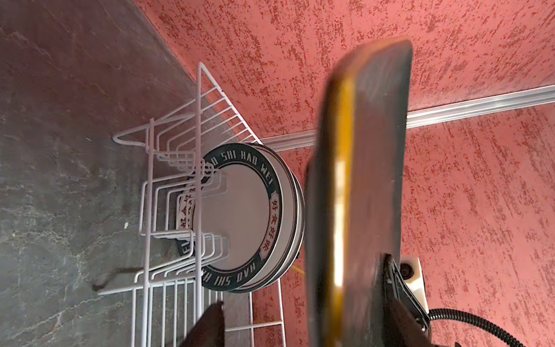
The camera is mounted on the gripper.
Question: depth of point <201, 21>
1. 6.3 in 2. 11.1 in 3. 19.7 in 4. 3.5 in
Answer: 3

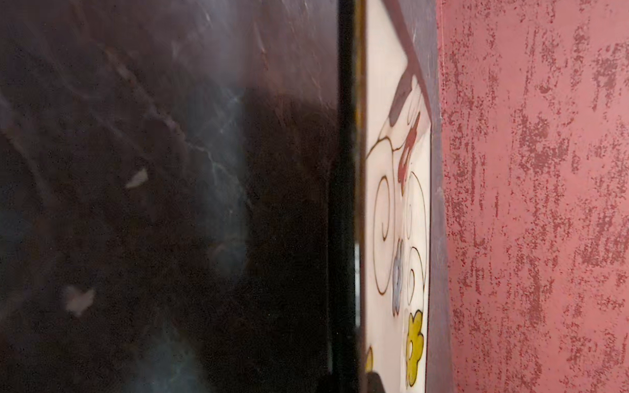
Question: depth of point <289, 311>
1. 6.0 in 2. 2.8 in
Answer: 1

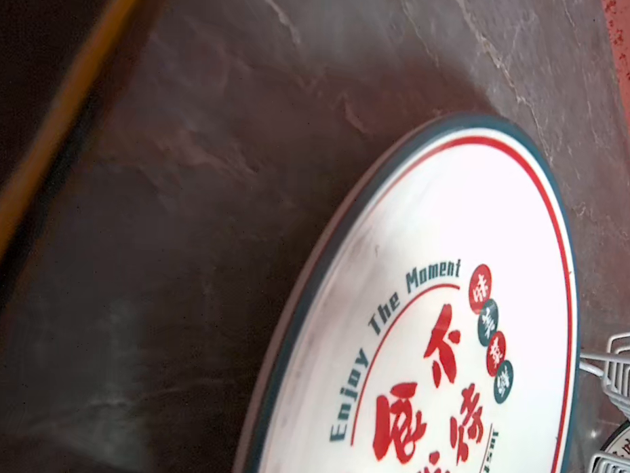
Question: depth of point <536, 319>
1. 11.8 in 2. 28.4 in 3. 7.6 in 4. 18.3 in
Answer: 3

